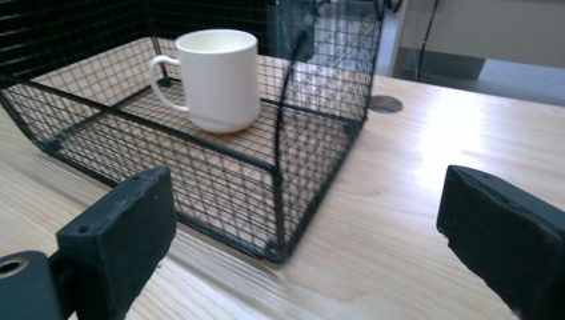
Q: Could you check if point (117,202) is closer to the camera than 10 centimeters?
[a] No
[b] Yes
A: [b]
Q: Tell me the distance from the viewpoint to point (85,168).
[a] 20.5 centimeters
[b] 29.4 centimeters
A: [b]
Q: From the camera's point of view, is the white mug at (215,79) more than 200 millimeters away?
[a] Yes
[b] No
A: [a]
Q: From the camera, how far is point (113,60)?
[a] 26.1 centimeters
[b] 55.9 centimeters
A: [b]
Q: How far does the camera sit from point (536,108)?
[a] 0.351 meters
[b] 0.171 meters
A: [a]
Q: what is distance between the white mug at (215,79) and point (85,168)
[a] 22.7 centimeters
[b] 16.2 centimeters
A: [b]
